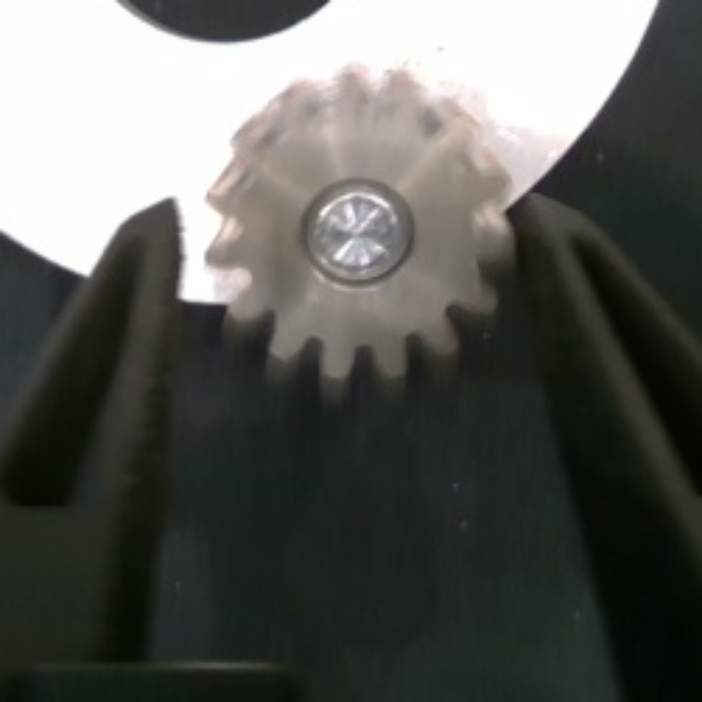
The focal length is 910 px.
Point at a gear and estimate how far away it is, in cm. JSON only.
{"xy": [359, 188], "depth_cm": 11.1}
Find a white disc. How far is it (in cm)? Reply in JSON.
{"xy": [68, 113], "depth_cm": 14.9}
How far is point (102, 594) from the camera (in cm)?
7.0
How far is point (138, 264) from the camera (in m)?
0.110
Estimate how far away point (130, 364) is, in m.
0.094
